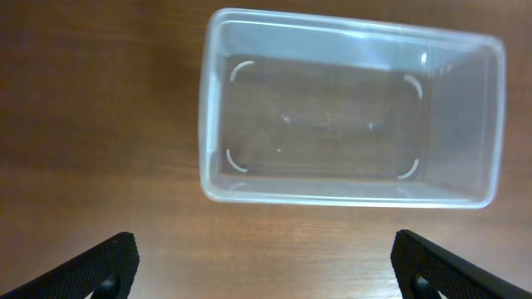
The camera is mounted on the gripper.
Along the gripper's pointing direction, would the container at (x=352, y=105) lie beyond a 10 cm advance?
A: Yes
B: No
A
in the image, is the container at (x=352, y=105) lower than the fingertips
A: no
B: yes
A
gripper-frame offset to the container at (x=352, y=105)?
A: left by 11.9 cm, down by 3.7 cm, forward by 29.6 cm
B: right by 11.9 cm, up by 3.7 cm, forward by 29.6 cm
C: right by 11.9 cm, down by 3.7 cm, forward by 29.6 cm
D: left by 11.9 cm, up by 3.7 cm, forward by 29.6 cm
C
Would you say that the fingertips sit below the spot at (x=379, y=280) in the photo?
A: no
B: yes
A
